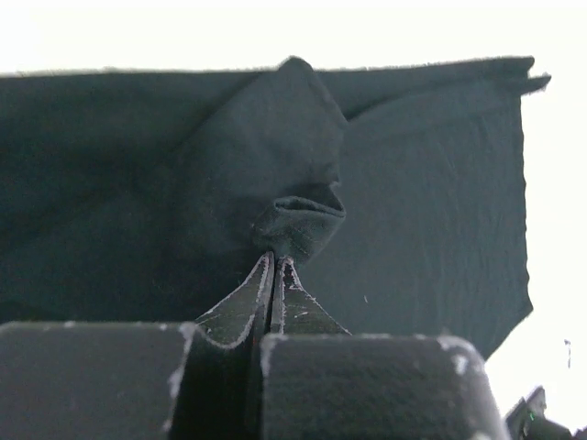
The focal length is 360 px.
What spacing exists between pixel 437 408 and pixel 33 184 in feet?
0.683

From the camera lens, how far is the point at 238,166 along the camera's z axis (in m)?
0.224

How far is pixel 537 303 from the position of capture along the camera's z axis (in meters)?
0.650

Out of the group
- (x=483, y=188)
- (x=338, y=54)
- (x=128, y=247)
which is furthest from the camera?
(x=483, y=188)

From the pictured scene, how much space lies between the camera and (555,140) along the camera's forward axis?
2.105 feet

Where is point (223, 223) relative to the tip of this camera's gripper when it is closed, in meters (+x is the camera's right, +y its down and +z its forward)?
(-0.036, -0.017, 0.070)

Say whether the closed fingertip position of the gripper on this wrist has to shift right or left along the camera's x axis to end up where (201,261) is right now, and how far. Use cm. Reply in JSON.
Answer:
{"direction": "left", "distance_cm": 5.0}

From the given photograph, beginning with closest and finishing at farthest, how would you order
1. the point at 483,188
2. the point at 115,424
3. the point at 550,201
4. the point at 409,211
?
1. the point at 115,424
2. the point at 409,211
3. the point at 483,188
4. the point at 550,201

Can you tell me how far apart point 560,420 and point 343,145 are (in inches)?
37.47

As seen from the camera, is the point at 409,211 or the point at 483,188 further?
the point at 483,188

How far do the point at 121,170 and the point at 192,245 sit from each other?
2.30 inches

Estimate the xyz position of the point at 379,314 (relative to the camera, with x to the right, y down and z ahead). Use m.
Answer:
(0.087, 0.092, 0.358)

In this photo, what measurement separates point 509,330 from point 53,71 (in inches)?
26.34

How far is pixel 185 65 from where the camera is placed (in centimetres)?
22.0

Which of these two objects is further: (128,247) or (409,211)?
(409,211)

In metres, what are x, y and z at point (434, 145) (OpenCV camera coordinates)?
(0.158, -0.086, 0.397)

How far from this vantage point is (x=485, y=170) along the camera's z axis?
0.480 m

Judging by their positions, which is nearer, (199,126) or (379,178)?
(199,126)

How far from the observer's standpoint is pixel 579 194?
29.82 inches

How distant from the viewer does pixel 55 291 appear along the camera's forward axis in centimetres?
18.6

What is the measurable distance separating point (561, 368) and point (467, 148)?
0.662 meters

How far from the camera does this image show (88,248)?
0.195 metres

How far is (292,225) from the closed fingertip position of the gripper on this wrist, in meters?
0.032

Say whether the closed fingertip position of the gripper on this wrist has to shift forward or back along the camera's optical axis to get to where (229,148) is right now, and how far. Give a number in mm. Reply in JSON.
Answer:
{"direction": "forward", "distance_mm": 74}

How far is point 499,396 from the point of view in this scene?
1.895 feet

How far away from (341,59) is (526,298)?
21.63 inches

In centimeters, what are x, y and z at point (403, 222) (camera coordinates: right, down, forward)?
(11.5, 0.0, 37.1)
